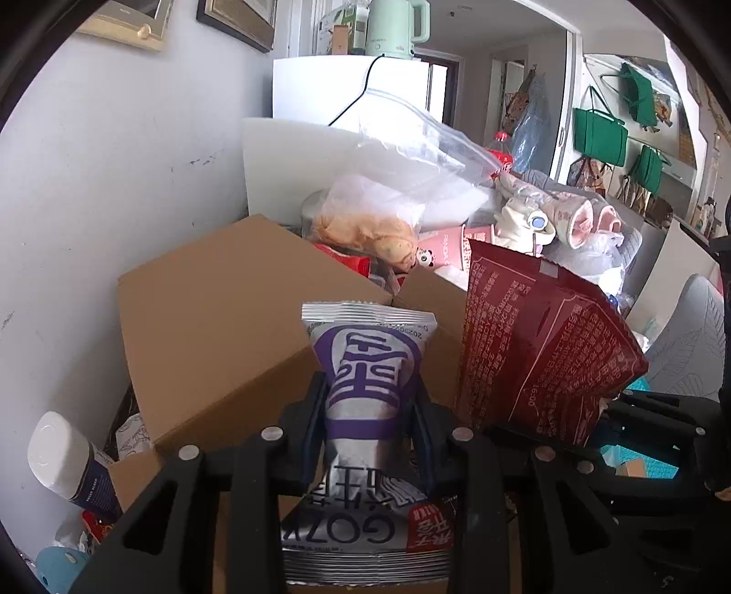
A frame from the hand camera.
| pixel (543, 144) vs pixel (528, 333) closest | pixel (528, 333) |
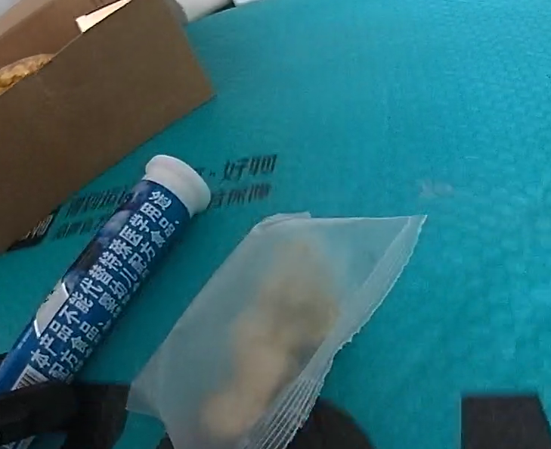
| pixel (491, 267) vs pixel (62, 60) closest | pixel (491, 267) |
